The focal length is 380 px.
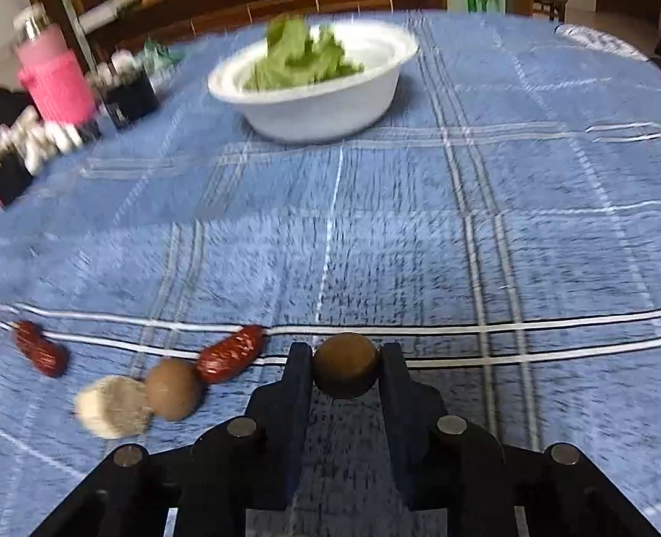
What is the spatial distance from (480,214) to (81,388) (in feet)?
0.73

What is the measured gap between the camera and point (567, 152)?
0.659ft

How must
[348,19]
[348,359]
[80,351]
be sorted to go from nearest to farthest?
[348,359], [80,351], [348,19]

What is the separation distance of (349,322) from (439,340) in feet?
0.12

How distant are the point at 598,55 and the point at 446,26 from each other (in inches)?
7.07

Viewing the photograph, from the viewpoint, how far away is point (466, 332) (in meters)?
0.14

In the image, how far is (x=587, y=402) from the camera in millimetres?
113

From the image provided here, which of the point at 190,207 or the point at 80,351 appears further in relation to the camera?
the point at 190,207

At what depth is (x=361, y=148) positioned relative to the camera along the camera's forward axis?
237 mm

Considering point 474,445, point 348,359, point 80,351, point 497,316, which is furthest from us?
point 80,351

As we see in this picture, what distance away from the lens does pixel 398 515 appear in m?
0.11

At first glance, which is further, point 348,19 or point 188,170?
point 348,19

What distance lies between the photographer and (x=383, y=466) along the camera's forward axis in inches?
4.67

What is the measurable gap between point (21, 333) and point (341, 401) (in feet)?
0.64

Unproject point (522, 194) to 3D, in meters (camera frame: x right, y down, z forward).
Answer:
(0.105, -0.040, 0.187)

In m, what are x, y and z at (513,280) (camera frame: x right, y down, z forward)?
(0.081, 0.006, 0.155)

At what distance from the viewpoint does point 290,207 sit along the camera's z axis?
20.8cm

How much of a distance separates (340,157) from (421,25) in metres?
0.28

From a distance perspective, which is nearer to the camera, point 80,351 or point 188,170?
point 80,351

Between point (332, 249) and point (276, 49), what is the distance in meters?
0.16

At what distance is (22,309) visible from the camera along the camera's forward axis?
0.20 m

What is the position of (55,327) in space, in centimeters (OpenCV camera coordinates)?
(-16.6, 3.6, 18.3)

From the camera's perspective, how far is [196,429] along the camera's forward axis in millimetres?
137
